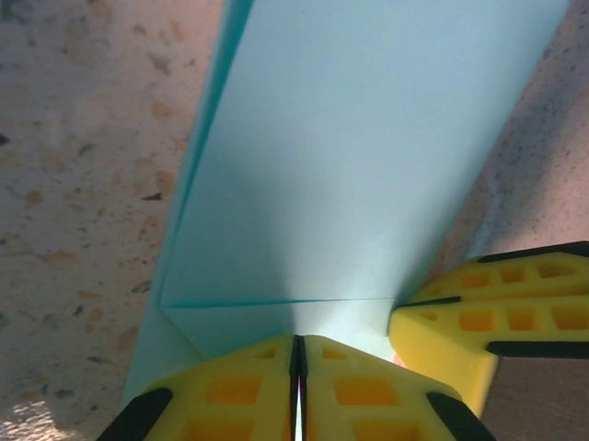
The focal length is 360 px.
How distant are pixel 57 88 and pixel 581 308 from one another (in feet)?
0.416

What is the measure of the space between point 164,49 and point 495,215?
14.1cm

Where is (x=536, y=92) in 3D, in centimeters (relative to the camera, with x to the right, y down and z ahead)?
(8.6, -4.6, 12.6)

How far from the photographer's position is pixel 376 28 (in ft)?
0.239

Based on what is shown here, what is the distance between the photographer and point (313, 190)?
8.1 cm

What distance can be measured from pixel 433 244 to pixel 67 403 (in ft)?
0.364

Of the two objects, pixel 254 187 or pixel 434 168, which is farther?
pixel 434 168

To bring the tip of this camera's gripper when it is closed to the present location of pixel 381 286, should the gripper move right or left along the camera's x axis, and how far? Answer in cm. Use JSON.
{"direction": "right", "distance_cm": 2.6}

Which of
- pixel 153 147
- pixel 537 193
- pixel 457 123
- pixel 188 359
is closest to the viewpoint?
pixel 153 147

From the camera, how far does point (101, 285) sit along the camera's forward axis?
6.0cm

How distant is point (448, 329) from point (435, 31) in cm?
8.1

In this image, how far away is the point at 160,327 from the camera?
0.229 feet

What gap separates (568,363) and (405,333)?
4.5 cm

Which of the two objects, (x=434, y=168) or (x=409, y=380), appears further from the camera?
(x=434, y=168)

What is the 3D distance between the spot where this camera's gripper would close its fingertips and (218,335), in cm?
2.4

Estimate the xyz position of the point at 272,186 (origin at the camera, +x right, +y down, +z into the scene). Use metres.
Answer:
(-0.004, -0.007, 0.073)

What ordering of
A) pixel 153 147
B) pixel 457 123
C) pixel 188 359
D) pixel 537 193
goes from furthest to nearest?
pixel 537 193, pixel 457 123, pixel 188 359, pixel 153 147

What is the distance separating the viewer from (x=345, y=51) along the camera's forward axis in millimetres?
71

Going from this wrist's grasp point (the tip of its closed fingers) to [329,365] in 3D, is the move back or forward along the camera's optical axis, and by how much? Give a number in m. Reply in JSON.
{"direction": "back", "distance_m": 0.021}

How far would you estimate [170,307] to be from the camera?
0.070 meters

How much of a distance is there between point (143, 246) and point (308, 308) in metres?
0.050

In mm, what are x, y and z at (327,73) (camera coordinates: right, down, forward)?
(6, -29, 70)

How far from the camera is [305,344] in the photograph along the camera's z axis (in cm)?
8.2

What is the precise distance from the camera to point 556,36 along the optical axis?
11.9 cm

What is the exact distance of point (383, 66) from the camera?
0.079 m

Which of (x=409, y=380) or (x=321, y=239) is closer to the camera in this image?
(x=409, y=380)

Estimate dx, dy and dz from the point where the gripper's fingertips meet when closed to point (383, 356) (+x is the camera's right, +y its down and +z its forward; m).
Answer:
(0.032, 0.017, 0.040)
